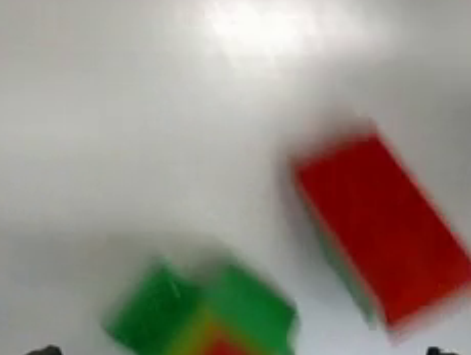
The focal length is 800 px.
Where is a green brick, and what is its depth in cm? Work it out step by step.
Location: (162, 304)
Opposite edges: (126, 348), (184, 279)
Size in pixels = sqrt((184 - 126)^2 + (348 - 279)^2) = 90 px
Actual size ≈ 3.0 cm
Depth = focal length * actual size / size in pixels = 800 * 3.0 / 90 = 26.7 cm
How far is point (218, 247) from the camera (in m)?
0.276
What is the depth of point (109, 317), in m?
0.273
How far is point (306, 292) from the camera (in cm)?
28.8
